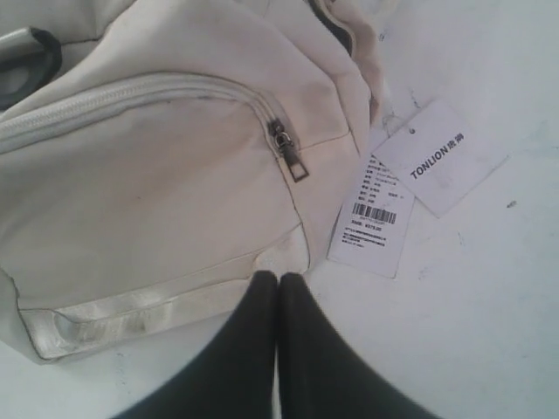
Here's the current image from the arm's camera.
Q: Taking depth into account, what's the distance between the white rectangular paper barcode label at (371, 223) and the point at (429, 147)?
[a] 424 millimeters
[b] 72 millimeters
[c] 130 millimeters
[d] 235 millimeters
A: [b]
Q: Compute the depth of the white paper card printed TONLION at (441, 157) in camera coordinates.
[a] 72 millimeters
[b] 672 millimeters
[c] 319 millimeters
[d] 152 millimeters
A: [c]
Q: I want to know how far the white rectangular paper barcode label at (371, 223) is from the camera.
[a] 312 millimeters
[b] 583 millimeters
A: [a]
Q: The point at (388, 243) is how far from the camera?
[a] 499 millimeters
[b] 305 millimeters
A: [b]
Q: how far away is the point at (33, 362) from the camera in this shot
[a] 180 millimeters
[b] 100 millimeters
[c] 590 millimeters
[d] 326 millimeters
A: [d]
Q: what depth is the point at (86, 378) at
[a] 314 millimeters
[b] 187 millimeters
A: [a]
